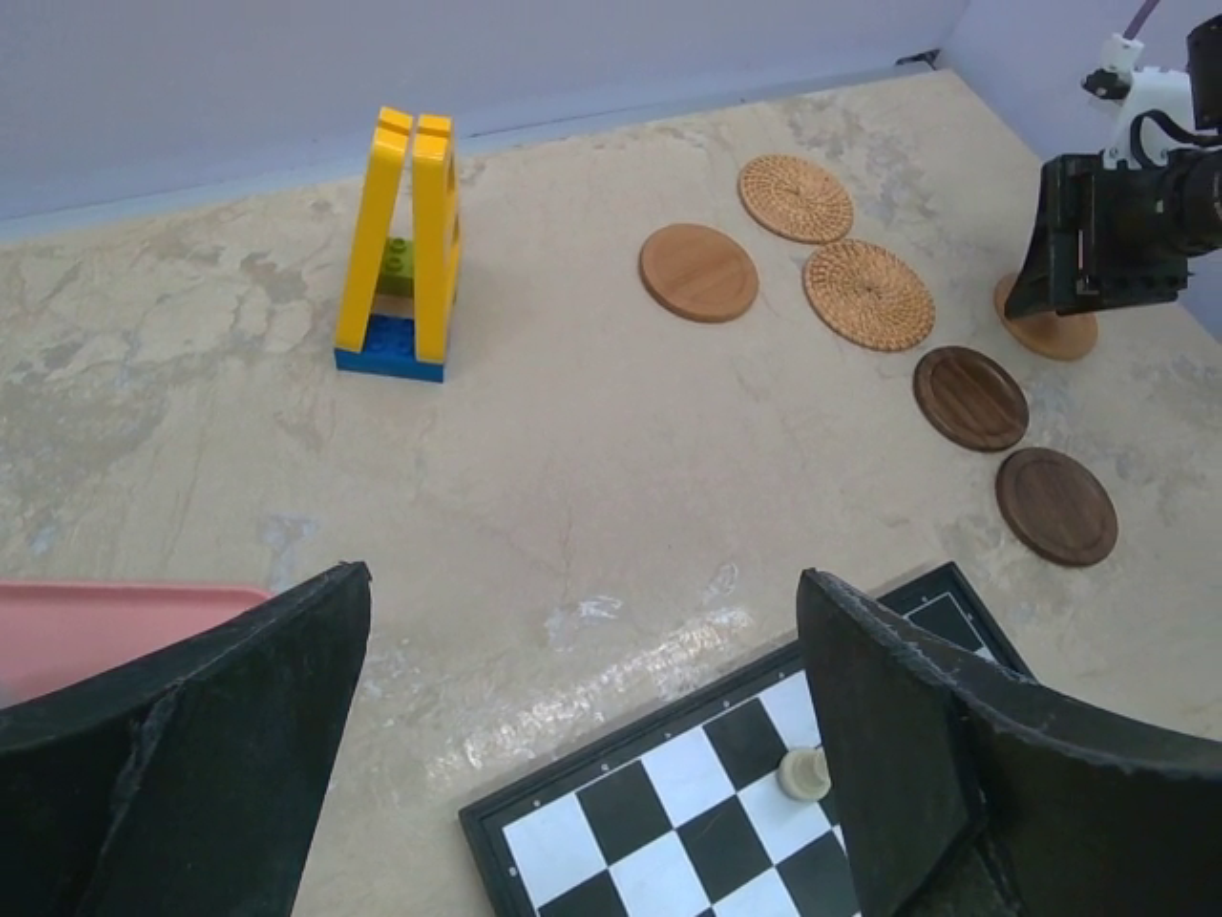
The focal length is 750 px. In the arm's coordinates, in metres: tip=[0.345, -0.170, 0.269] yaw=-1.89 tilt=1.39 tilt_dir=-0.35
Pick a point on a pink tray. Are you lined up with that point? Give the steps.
Pink tray: pixel (65, 631)
Spot straight below the gripper: (509, 781)
Error right in the picture ≈ -0.214 m
Error up in the picture ≈ 0.059 m
Picture right, in the arm's axes = (cos(yaw), sin(yaw)) = (cos(-1.89), sin(-1.89)) = (-0.314, -0.949)
Picture up, in the arm's axes = (-sin(yaw), cos(yaw)) = (0.949, -0.314)
Move = error right × picture right + error up × picture up = -0.214 × (-0.314, -0.949) + 0.059 × (0.949, -0.314) = (0.123, 0.185) m
New position = tip + move = (0.345, -0.170) + (0.123, 0.185) = (0.468, 0.015) m
Length of the move = √(0.123² + 0.185²) = 0.222 m
Lined up (within 0.02 m)? 0.222 ≥ 0.02, so no
